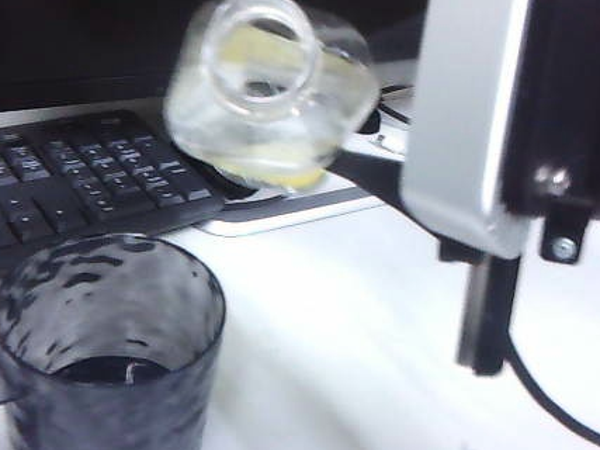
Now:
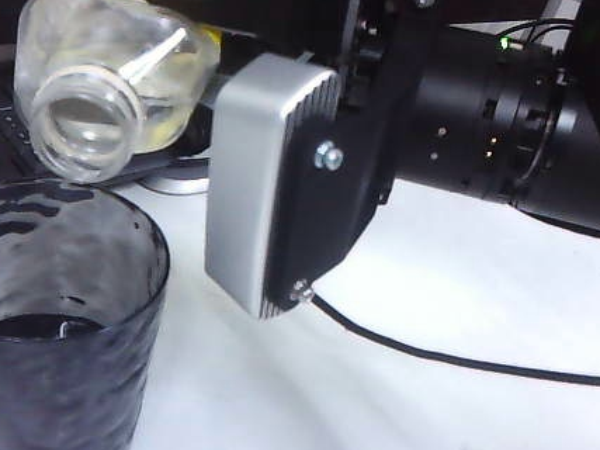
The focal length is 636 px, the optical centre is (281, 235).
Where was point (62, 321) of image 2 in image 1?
[128, 363]
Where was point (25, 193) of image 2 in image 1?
[96, 246]
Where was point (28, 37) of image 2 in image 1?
moved
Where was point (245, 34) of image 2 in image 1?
hidden
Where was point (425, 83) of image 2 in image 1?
hidden
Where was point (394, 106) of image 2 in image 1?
moved
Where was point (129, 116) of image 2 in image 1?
moved
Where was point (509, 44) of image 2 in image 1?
moved
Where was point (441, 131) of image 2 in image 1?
moved
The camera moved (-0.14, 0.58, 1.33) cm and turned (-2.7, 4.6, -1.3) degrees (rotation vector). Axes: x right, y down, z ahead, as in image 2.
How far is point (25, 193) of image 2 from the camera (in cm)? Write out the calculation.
Match in image 1: (96, 246)
Lens distortion: small
With the camera's turn undone = (96, 246) rotated by (2.7, -4.6, 1.3) degrees = (39, 211)
Disparity in y = 211 − 193 = 18 px
Pixels from centre = 211 − 235 = -24 px
Depth = (focal length × move down − pixels from centre × move ahead) ÷ disparity = (636 × 0.58 − (-24) × 1.33) ÷ 18 = (368.88 − (-31.92)) ÷ 18 = 400.8 ÷ 18 = 22.3 cm
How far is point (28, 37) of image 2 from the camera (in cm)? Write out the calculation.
Match in image 1: it moved, so can't triangulate
Depth by eye ≈ 20.0 cm
